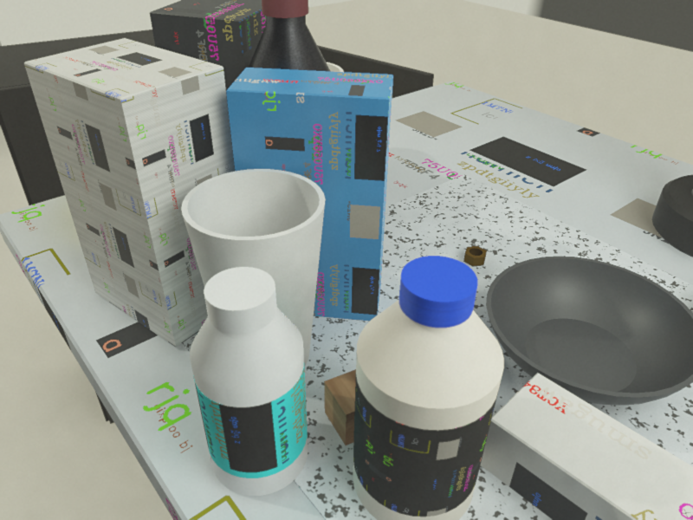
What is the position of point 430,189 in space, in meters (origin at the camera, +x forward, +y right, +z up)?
(0.556, 0.082, 0.068)

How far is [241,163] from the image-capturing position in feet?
1.112

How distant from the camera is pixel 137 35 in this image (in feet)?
4.089

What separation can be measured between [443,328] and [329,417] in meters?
0.132

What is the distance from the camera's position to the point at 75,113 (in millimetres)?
313

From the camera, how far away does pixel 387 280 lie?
0.437 meters

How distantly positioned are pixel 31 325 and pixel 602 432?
1826mm

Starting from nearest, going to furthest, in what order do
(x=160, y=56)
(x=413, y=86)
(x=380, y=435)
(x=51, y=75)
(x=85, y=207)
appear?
1. (x=380, y=435)
2. (x=51, y=75)
3. (x=160, y=56)
4. (x=85, y=207)
5. (x=413, y=86)

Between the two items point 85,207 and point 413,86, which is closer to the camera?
point 85,207

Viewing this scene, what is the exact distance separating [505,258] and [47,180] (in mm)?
926

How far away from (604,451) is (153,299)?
0.879ft

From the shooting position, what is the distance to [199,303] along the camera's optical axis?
0.378 meters

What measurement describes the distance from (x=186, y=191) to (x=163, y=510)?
3.755ft

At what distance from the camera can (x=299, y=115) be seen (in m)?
0.317

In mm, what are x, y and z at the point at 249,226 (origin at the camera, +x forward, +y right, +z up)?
(351, -59, 20)

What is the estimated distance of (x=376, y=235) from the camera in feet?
1.171

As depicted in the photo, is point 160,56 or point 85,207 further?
point 85,207

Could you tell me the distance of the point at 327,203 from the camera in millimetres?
348

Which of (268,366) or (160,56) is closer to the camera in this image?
(268,366)

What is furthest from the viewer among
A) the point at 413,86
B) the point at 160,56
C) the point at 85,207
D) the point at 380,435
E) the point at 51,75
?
the point at 413,86

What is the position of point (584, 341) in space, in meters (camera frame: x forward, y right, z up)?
(0.380, 0.157, -0.054)

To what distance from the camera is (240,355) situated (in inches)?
9.58

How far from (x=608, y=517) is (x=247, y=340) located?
17.7 cm
